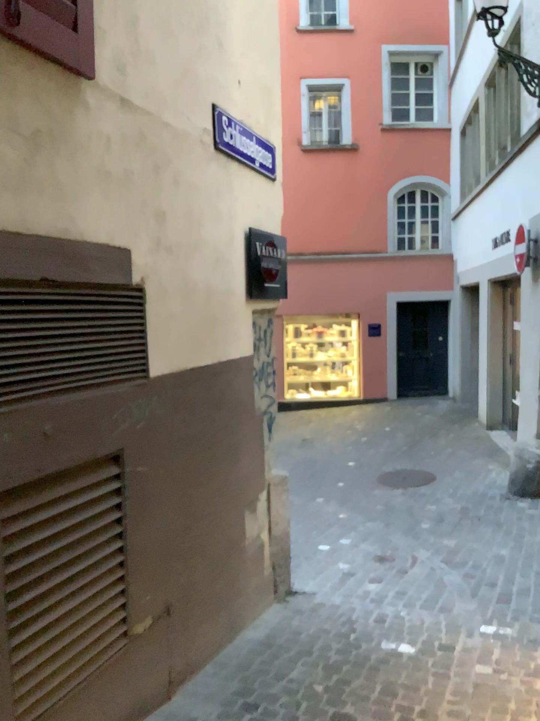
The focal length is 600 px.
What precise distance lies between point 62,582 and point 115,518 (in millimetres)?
329

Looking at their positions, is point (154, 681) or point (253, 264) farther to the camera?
point (253, 264)

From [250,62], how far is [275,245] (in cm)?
105

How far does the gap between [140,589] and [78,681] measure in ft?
1.33

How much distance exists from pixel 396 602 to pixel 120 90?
131 inches

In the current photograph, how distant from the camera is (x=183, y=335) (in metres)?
2.71

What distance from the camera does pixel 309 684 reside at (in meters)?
2.78

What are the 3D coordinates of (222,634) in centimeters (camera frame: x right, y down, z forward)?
(-24, 147, 316)

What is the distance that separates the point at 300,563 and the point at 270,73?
3.40m

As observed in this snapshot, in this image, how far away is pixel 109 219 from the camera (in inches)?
86.4

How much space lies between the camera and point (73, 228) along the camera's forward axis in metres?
2.01

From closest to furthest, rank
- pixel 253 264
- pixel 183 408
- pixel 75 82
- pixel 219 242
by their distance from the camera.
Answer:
pixel 75 82 → pixel 183 408 → pixel 219 242 → pixel 253 264

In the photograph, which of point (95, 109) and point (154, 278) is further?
point (154, 278)

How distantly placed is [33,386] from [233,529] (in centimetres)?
175

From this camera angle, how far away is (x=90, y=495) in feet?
7.02

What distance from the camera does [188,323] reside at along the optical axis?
2.77m

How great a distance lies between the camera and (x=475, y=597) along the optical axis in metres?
3.97

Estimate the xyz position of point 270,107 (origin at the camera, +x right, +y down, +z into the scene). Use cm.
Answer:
(1, -153, 376)

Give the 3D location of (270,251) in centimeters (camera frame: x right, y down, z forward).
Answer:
(1, -61, 365)

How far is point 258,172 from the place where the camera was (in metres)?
3.61

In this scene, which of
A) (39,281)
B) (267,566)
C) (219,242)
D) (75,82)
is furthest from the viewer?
(267,566)

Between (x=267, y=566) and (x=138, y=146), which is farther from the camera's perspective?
(x=267, y=566)

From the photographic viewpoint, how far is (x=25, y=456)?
1.84 metres
